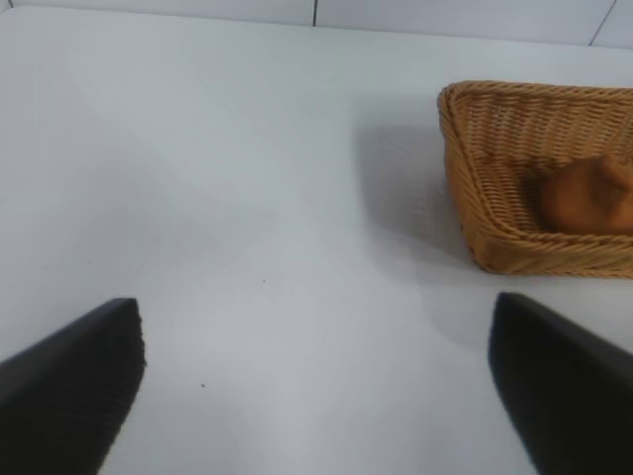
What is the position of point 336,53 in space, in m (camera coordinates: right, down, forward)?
(0.018, -0.215, 0.646)

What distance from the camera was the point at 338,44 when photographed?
2.168 feet

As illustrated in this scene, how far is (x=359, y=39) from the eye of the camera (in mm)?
672

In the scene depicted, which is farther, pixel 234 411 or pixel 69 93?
pixel 69 93

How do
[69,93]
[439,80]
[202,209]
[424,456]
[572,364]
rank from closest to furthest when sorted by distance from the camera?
[572,364], [424,456], [202,209], [69,93], [439,80]

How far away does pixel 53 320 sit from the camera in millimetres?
389

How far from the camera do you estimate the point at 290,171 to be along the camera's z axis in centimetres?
51.2

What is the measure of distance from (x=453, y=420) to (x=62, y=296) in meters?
0.311

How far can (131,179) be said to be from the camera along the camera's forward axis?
48.3 cm

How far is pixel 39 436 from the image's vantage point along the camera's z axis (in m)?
0.081

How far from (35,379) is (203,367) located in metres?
0.310

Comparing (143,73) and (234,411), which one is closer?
(234,411)

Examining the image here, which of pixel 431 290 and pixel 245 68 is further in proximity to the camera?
pixel 245 68

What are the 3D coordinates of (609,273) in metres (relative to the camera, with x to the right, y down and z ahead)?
(0.248, 0.043, 0.445)

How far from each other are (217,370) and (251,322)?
4.6cm

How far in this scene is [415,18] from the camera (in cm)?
67.9

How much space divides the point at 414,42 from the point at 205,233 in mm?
408

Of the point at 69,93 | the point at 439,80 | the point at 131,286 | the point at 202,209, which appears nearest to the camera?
the point at 131,286

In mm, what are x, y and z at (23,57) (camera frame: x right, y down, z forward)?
(-336, -186, 578)

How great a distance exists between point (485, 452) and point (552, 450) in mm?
295

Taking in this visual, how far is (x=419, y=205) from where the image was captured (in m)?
0.500

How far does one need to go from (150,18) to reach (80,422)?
655mm

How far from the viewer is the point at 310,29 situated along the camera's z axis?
0.676m
